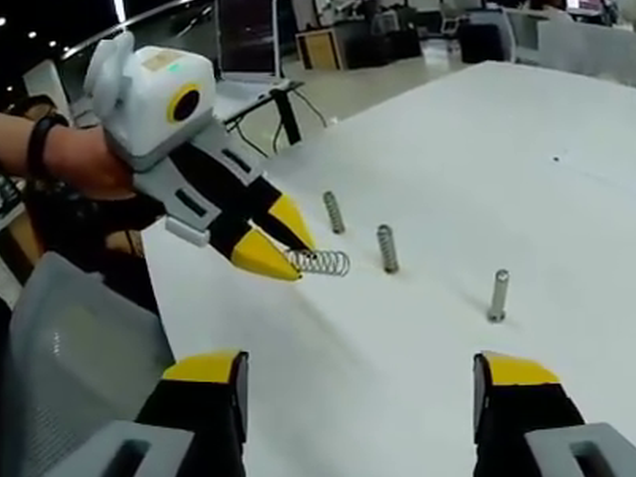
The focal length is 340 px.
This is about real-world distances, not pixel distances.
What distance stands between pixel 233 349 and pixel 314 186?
306mm

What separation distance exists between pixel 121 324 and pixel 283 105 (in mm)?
644

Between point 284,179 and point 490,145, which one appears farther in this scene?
point 284,179

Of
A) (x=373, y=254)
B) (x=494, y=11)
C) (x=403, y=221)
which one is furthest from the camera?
(x=494, y=11)

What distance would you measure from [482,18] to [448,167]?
4.752 m

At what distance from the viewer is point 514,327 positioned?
0.835 ft

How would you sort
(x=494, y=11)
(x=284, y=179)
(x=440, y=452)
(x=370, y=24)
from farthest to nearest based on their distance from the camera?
(x=370, y=24)
(x=494, y=11)
(x=284, y=179)
(x=440, y=452)

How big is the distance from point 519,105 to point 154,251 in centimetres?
79.9

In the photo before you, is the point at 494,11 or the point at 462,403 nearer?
the point at 462,403

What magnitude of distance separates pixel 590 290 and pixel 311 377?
0.280 meters

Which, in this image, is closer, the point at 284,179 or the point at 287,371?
the point at 287,371

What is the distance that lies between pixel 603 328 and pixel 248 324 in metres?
0.356

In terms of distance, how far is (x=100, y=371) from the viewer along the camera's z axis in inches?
10.70

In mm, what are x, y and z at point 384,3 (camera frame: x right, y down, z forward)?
(1033, -3941, 4574)

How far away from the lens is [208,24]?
15.886 ft

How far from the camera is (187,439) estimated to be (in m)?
0.063

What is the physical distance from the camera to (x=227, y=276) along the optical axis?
0.426 m

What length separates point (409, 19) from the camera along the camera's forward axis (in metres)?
4.336

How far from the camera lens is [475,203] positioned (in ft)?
1.311

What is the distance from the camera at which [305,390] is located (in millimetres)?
274

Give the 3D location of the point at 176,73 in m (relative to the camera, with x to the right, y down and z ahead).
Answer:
(-0.085, -0.093, 0.166)

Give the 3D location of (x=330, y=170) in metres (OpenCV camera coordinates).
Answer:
(0.021, -0.119, 0.579)

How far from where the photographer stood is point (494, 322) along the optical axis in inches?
10.48
